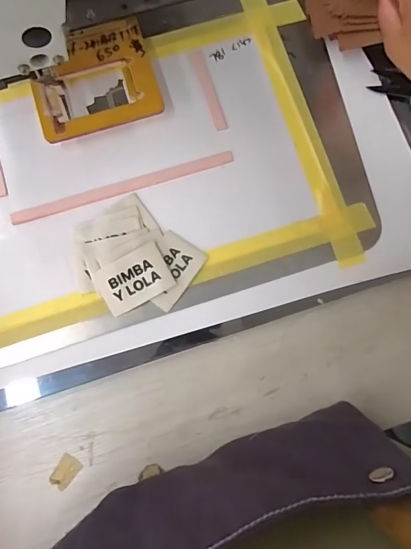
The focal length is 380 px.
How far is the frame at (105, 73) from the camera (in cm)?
32.9
